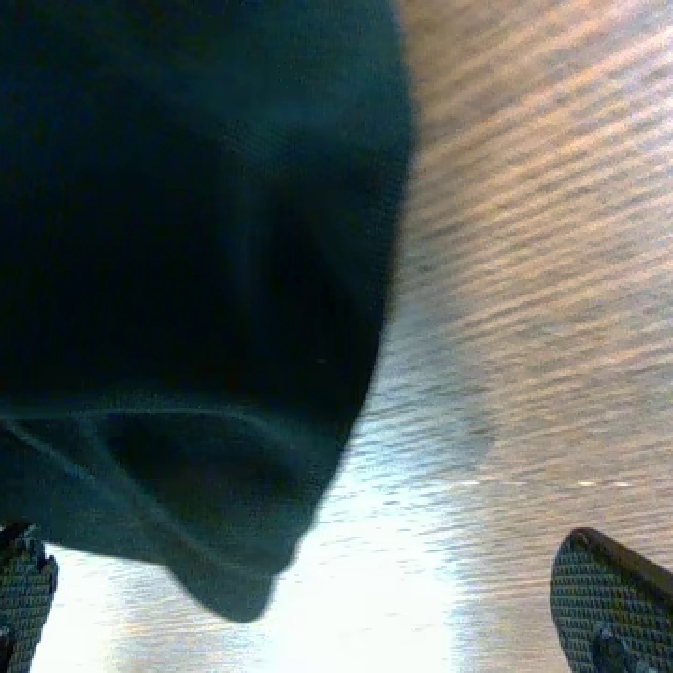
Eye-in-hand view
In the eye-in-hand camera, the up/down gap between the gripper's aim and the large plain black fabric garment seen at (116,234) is 51 mm up.
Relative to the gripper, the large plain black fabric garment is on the left.
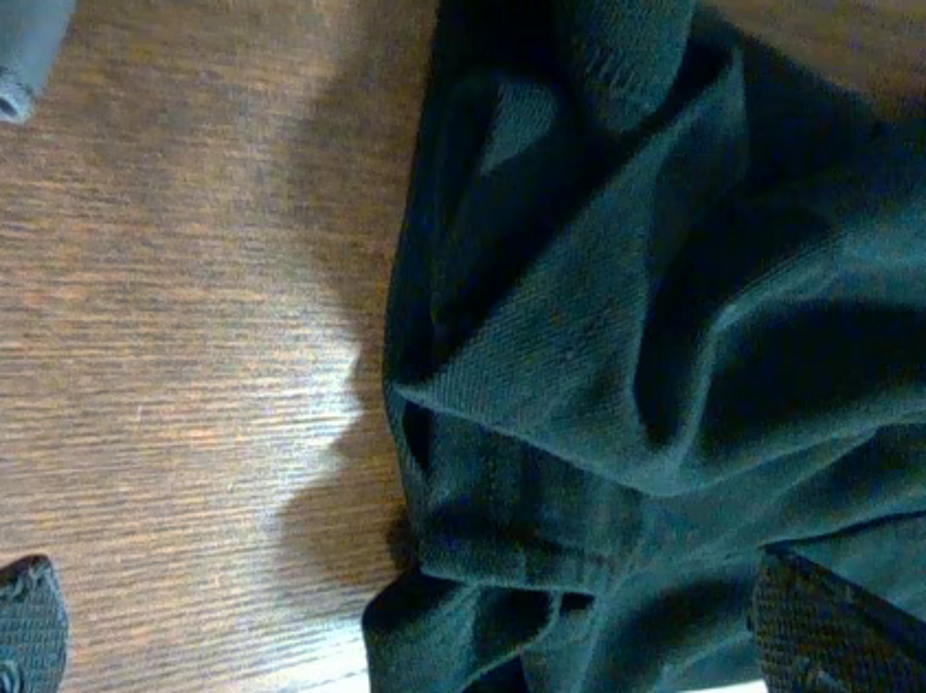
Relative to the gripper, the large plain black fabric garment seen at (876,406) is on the right.
